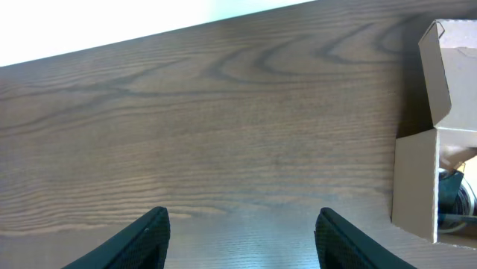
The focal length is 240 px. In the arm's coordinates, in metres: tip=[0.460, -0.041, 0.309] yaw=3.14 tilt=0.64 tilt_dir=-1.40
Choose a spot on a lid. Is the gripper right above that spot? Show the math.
Lid: at (448, 43)
Where the gripper would land: (263, 188)
Error right in the picture ≈ 0.268 m
Error up in the picture ≈ 0.205 m
Picture right, in the arm's axes = (cos(yaw), sin(yaw)) = (cos(3.14), sin(3.14)) = (-1.000, 0.002)
Picture up, in the arm's axes = (-sin(yaw), cos(yaw)) = (-0.002, -1.000)
Move = error right · picture right + error up · picture up = 0.268 · (-1.000, 0.002) + 0.205 · (-0.002, -1.000) = (-0.268, -0.204) m
New position = tip + move = (0.460, -0.041) + (-0.268, -0.204) = (0.192, -0.245) m
Distance to move = √((-0.268)² + (-0.204)²) = 0.337 m
Lined up (within 0.02 m)? 0.337 ≥ 0.02, so no
